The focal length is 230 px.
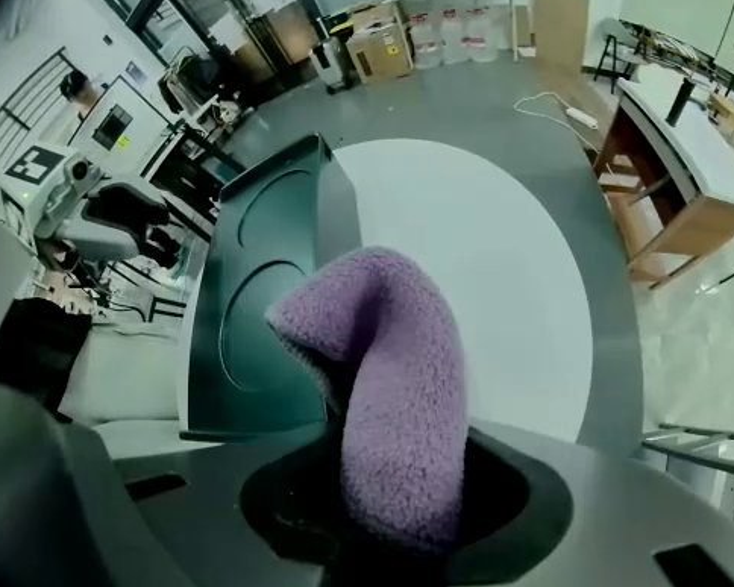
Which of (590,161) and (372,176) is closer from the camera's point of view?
(372,176)

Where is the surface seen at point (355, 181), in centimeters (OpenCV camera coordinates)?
(-1.6, -13.5, 26.3)

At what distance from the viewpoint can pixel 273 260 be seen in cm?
14.8

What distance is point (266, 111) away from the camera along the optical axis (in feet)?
9.512

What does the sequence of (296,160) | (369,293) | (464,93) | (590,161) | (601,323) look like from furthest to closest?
1. (464,93)
2. (590,161)
3. (601,323)
4. (296,160)
5. (369,293)

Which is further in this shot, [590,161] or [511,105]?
[511,105]

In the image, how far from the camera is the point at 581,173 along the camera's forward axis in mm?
748

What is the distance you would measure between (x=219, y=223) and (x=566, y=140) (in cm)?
159.4

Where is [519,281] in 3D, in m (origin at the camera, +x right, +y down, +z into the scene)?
(0.113, -0.010, 0.148)

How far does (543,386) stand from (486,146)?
1.383m

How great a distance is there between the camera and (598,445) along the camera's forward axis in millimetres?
408

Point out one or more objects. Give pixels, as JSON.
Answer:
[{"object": "purple cloth", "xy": [390, 384]}]

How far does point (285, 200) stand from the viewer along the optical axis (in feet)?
0.554

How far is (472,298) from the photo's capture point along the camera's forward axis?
0.528 ft

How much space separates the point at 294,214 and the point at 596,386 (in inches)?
36.19

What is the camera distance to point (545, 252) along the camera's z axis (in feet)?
0.479

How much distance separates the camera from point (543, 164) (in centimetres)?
85.3

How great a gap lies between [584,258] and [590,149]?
2.974ft
